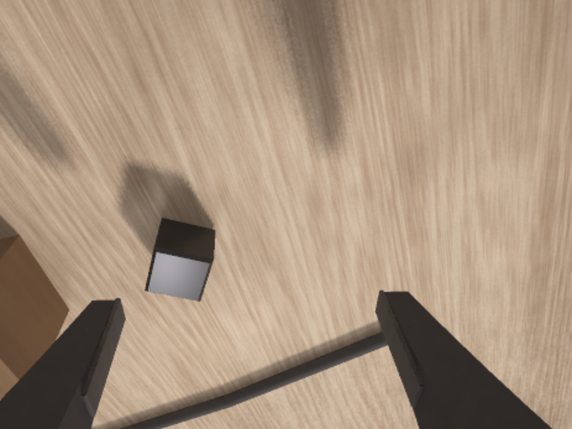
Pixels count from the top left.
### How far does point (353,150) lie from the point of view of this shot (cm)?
Around 13.2 cm.

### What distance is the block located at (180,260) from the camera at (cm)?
The camera is 12.4 cm from the block located at (180,260).

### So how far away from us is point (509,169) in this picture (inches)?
5.6 in, roughly.

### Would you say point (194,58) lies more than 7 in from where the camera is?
No.

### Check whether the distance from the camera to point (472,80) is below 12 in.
Yes.

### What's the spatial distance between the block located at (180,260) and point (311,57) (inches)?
It's about 2.8 in.

